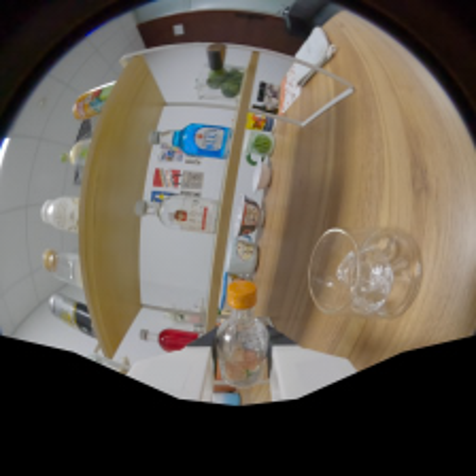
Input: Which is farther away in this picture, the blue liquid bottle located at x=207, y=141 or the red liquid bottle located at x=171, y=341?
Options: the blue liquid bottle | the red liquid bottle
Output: the red liquid bottle
